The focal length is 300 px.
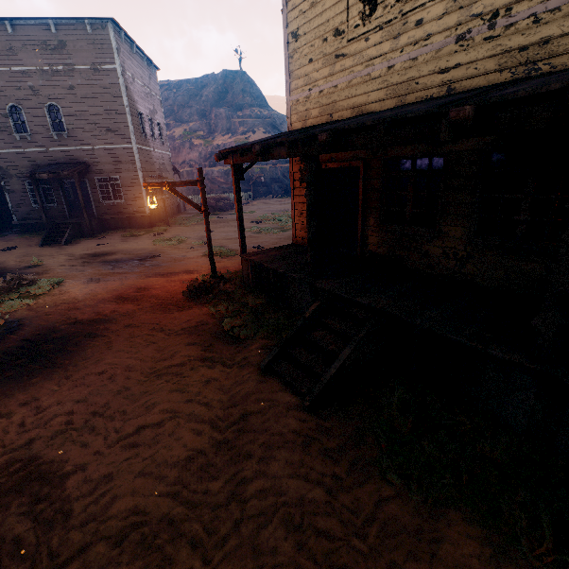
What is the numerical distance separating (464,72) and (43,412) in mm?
8391

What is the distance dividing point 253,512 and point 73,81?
22.4 m

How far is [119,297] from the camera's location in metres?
8.86

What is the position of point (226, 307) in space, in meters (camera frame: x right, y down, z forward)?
(-1.46, 0.58, 7.64)

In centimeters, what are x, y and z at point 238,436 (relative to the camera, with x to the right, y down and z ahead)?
(-59, 196, 394)

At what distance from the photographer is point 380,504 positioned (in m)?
3.05

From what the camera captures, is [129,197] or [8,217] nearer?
[129,197]

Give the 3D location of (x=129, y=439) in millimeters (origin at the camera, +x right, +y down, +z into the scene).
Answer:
(-2011, 2010, 3995)

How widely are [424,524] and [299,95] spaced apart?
8.90m

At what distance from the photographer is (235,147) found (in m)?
6.81

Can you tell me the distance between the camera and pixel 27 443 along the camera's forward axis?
4.05 metres

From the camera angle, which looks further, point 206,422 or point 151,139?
point 151,139

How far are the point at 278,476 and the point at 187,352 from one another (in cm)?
319

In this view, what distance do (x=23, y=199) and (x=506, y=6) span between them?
2395cm

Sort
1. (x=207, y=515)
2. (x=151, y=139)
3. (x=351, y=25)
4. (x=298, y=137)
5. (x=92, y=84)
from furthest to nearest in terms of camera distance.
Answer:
(x=151, y=139), (x=92, y=84), (x=351, y=25), (x=298, y=137), (x=207, y=515)

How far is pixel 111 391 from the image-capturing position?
4.89m

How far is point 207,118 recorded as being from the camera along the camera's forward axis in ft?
167

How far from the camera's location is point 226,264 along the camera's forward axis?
11.5m

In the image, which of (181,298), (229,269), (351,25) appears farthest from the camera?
(229,269)

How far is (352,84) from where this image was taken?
655 centimetres

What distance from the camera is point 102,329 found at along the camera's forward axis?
7005 mm

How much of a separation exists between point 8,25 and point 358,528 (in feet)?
82.4

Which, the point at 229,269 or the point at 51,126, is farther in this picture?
the point at 51,126
